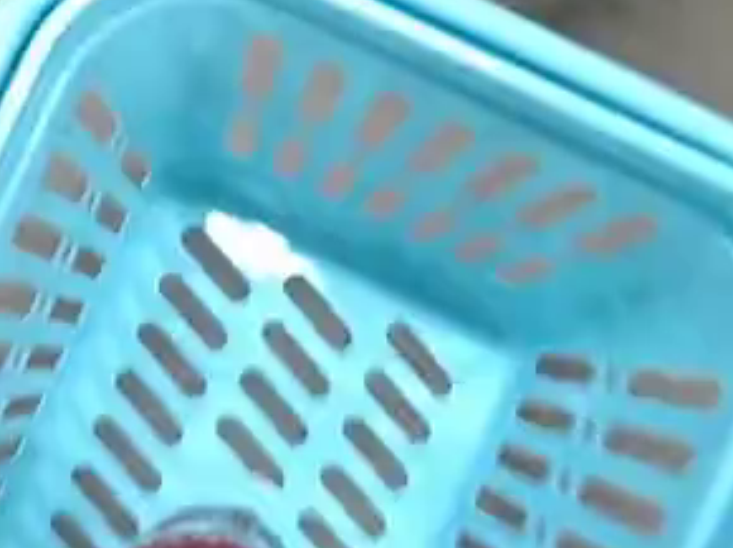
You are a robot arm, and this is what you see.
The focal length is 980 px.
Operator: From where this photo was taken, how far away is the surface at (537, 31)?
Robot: 0.245 metres
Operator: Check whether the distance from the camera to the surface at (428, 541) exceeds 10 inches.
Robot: Yes
